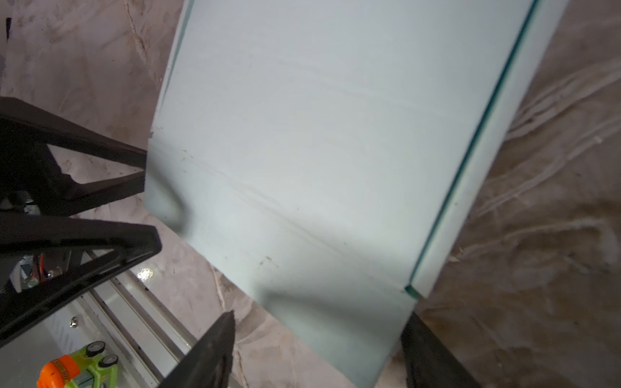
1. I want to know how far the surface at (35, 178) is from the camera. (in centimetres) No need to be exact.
14 centimetres
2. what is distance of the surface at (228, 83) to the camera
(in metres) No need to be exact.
0.11 metres
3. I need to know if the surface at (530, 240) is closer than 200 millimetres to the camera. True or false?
true
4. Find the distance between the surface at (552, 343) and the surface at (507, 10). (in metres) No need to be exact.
0.11 metres
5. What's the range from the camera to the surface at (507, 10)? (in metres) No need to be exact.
0.06 metres
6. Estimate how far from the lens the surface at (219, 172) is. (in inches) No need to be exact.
4 inches
